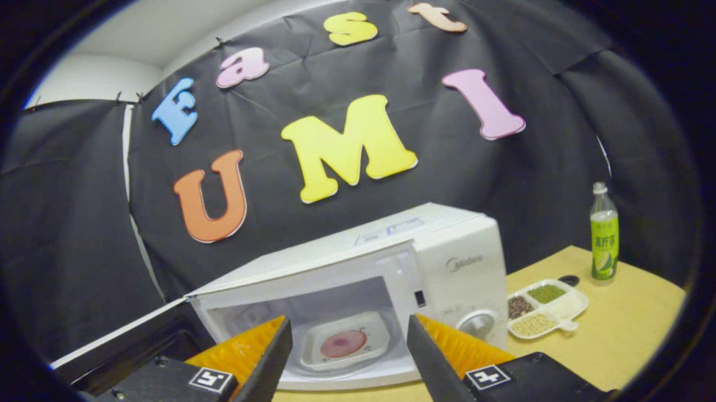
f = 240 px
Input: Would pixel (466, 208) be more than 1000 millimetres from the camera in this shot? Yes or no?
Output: no
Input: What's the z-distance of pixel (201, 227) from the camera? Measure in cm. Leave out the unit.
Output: 65.0
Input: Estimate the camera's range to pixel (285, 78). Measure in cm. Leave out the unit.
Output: 69.2
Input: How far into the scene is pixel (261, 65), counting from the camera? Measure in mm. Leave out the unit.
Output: 700
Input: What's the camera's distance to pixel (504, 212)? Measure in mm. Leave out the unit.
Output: 569
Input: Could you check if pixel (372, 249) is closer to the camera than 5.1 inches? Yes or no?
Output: no
